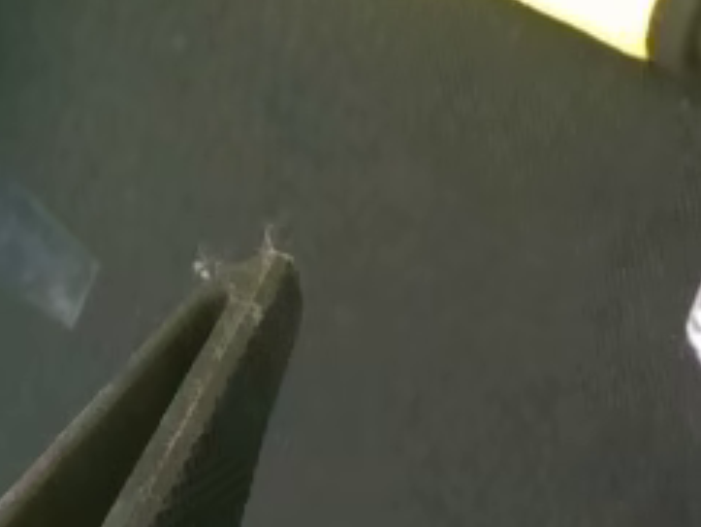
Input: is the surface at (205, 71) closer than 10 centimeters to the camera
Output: no
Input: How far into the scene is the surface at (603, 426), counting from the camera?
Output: Maybe 23.9 centimeters.
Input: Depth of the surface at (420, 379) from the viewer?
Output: Approximately 26.2 centimeters.
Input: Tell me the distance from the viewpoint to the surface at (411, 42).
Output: It's 25.4 centimeters away.
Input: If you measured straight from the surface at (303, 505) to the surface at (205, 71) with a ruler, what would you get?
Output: About 12.7 centimeters apart.
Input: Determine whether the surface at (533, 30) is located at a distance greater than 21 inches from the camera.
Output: no
